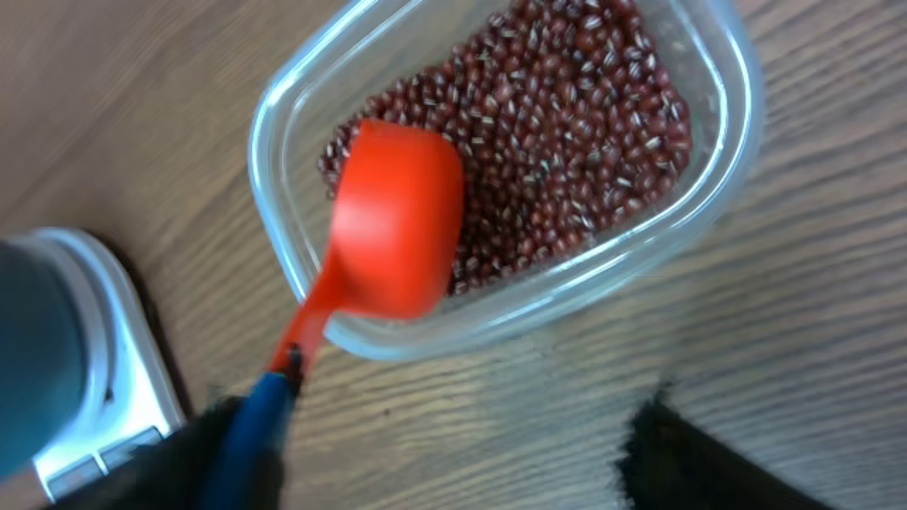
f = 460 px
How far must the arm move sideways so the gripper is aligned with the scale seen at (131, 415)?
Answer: Best guess: 20.8 cm left.
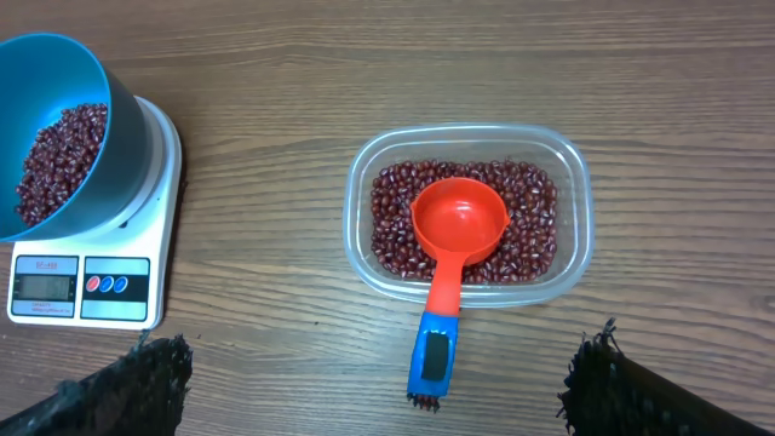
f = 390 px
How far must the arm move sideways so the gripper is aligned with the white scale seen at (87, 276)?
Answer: Best guess: 27.1 cm left.
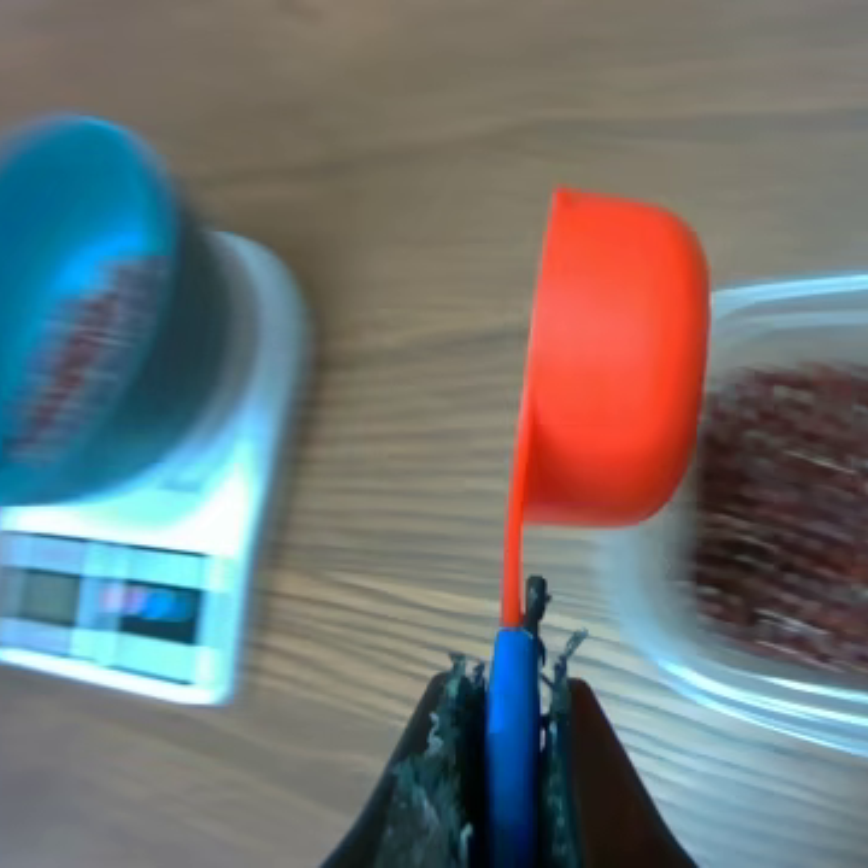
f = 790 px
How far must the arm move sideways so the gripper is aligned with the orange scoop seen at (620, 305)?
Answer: Best guess: 1.3 cm right.
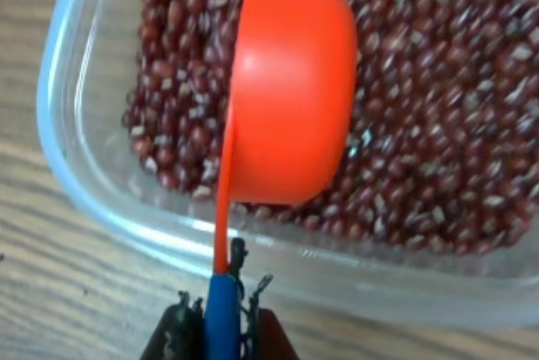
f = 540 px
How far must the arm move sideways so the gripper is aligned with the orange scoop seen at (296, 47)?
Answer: Best guess: 1.3 cm right.
